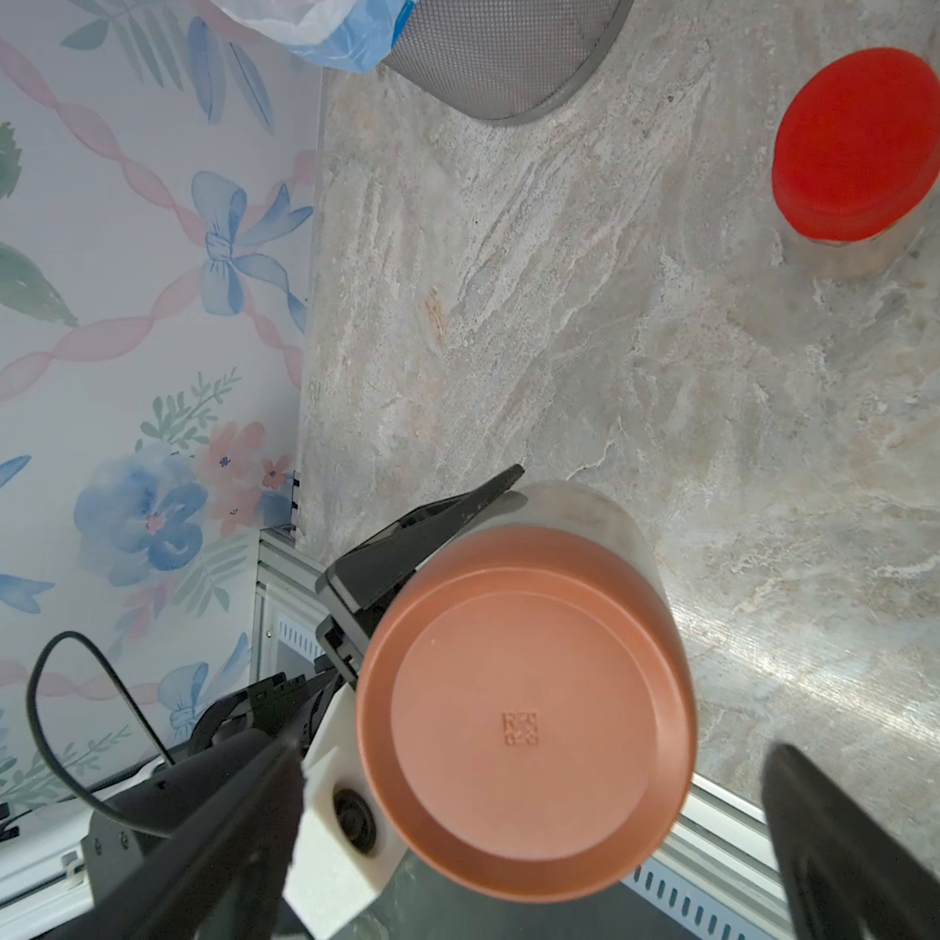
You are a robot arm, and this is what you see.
Pointing the TCP at the jar located at <862, 139> means moving it in the image up.
To be level with the brown lid located at <527, 719>, the gripper must still advance 0.021 m.
The remaining forward travel before the fingers are even with the jar located at <862, 139> is 0.211 m.
Measured against the claw, the jar located at <862, 139> lies right.
The off-center distance of the brown lid located at <527, 719> from the gripper centerline is 0.003 m left.
